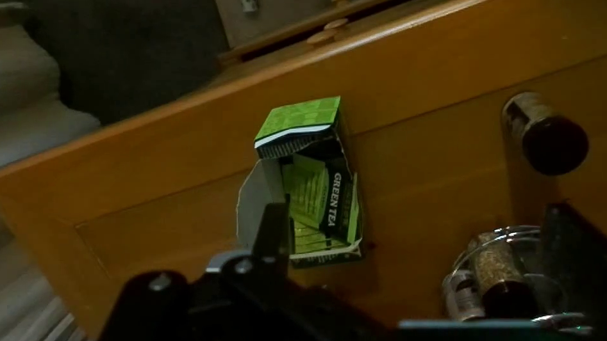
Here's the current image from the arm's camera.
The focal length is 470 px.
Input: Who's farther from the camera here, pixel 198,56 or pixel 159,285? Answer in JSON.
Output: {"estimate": "pixel 198,56"}
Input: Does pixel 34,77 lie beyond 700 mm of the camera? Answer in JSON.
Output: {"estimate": true}
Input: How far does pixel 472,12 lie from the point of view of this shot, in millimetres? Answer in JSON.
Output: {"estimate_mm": 403}
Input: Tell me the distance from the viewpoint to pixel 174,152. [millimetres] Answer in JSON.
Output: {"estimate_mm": 502}
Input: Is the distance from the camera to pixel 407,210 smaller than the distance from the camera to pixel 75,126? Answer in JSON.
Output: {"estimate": true}
